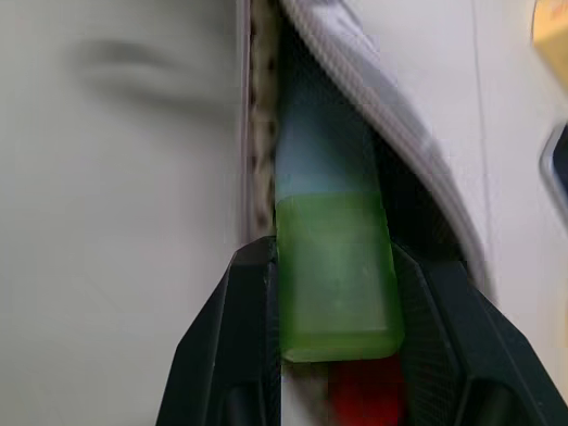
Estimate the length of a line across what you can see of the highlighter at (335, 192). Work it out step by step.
Physical span ≈ 2.4 cm
Edge pixels: (274, 196), (379, 190)
Apparent span = √((379 − 274)² + (196 − 190)²) = 105 px
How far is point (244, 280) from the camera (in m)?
0.077
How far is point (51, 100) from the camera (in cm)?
13.3
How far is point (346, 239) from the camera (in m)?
0.091
